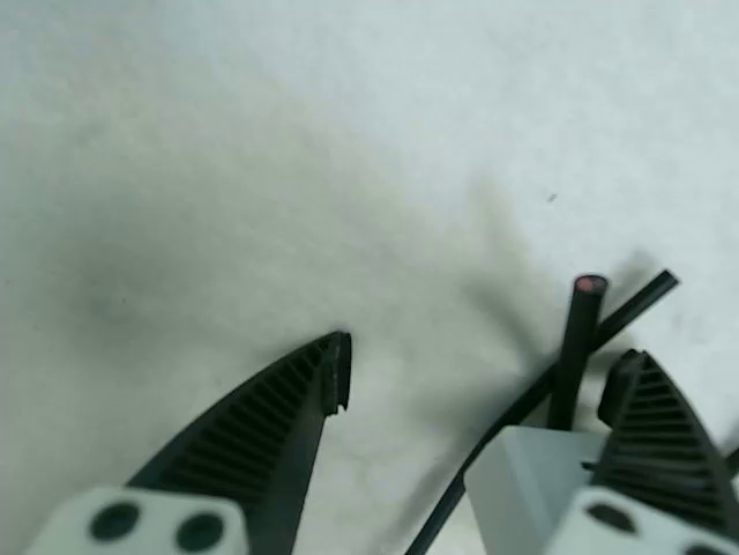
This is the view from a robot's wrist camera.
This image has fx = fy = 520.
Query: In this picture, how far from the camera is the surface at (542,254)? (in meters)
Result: 0.118 meters
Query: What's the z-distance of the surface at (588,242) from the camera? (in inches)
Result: 4.6 inches
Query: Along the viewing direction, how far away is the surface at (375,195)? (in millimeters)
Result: 113 millimeters
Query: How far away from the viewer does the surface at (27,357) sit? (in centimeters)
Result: 13.1 centimeters
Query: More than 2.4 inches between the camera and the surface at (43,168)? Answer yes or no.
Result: yes
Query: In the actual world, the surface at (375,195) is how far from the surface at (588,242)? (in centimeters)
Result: 4.8 centimeters
